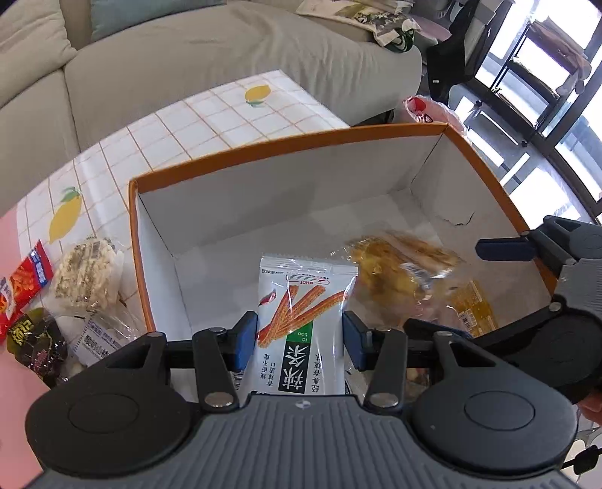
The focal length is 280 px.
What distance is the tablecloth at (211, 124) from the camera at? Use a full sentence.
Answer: Measured from the camera, the tablecloth at (211, 124) is 34.4cm away.
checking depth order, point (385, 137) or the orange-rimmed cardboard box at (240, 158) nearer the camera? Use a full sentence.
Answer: Between point (385, 137) and the orange-rimmed cardboard box at (240, 158), the one that comes first in depth is the orange-rimmed cardboard box at (240, 158).
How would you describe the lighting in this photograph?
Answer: Bright, with daylight from windows.
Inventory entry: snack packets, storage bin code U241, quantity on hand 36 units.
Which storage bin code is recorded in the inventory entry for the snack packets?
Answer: The recorded storage bin code is U241.
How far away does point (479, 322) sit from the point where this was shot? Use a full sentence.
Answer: Point (479, 322) appears at a camera distance of 20.8cm.
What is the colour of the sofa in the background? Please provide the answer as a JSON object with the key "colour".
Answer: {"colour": "beige"}
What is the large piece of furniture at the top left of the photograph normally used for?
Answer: It is normally used for sitting or reclining.
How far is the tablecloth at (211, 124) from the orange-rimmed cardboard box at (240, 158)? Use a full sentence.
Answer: The tablecloth at (211, 124) and the orange-rimmed cardboard box at (240, 158) sit about 21.4cm from each other.
